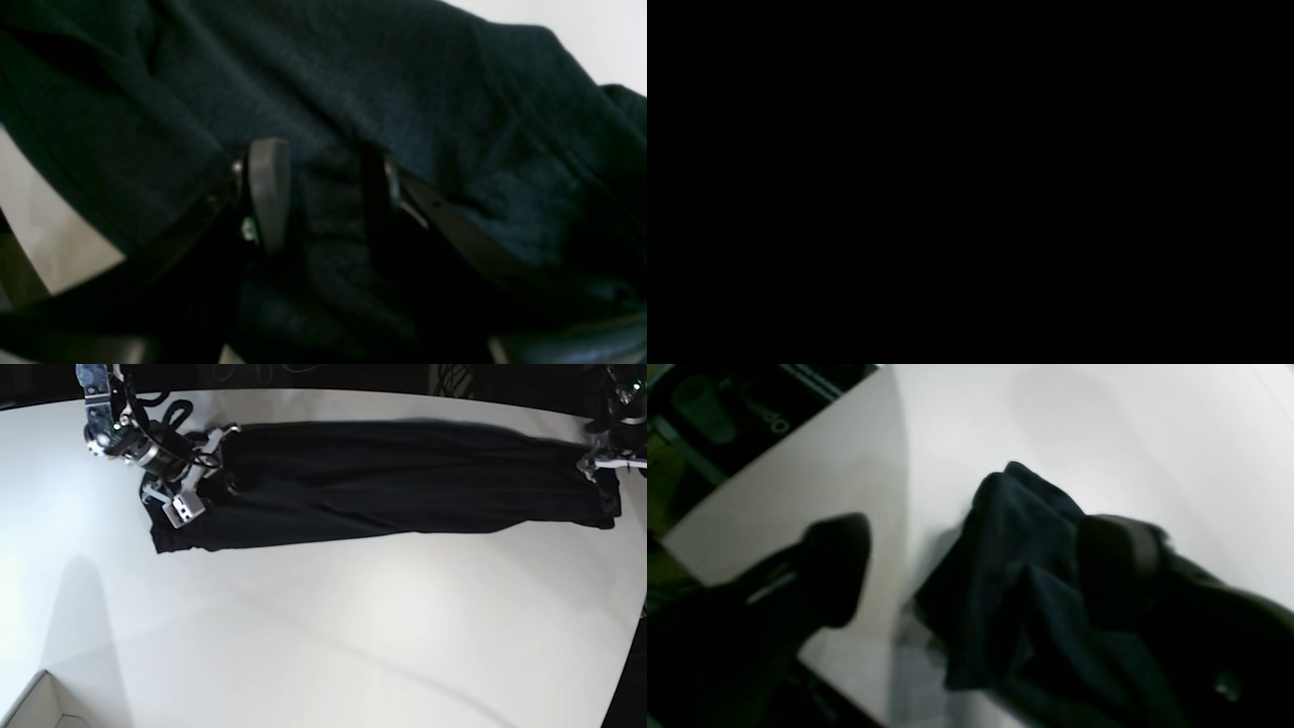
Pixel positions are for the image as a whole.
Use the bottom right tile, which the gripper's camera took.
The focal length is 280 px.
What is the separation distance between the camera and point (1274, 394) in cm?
29.3

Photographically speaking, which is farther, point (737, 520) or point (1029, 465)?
point (1029, 465)

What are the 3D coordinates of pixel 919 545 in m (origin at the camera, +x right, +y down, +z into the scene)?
(-0.037, -0.002, 0.177)

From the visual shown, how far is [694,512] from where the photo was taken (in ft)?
0.54

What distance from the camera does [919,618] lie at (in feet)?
0.53

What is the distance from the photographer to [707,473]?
0.62 meters

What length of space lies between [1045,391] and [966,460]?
0.11 metres

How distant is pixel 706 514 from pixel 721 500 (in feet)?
0.04

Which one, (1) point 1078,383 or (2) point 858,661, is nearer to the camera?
(2) point 858,661

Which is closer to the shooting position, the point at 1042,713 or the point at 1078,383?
the point at 1042,713

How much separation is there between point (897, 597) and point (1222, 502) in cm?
26.5

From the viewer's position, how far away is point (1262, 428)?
267 millimetres

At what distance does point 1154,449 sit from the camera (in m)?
0.23

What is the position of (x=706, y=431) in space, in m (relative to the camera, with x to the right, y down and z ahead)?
(-0.636, -0.276, 0.636)

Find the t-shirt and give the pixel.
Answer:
(1011,566)

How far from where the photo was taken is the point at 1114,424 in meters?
0.24

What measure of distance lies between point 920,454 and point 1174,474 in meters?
0.21

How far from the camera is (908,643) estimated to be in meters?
0.15
